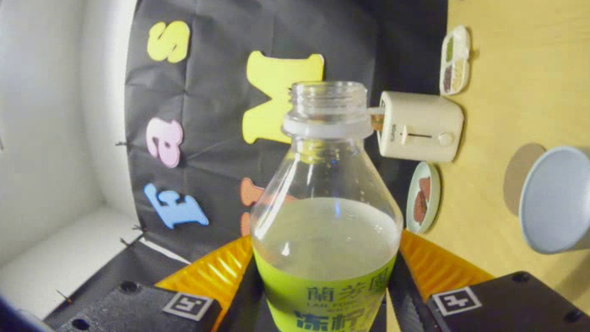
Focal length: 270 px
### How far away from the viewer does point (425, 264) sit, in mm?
Its depth is about 97 mm.

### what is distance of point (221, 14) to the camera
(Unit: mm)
Estimated at 773 mm.

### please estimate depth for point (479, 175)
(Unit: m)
0.357 m, roughly.

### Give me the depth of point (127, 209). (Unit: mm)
Estimated at 1347 mm.

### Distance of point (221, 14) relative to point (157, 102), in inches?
It comes to 18.4 in.

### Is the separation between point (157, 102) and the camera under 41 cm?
nope

